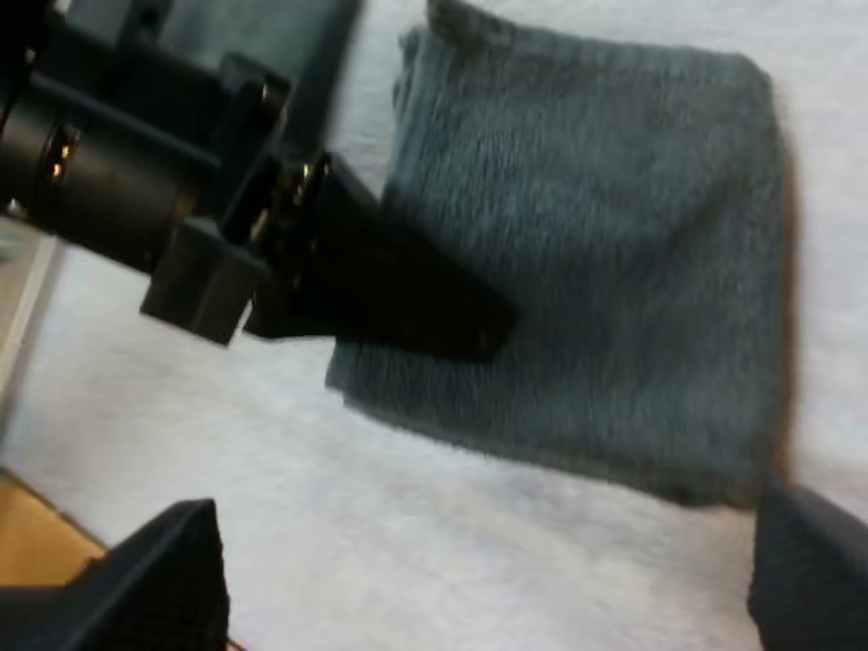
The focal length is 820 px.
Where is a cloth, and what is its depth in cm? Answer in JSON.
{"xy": [601, 176], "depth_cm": 32.1}
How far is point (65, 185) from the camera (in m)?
0.222
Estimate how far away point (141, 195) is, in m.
0.224
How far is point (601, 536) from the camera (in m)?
0.316
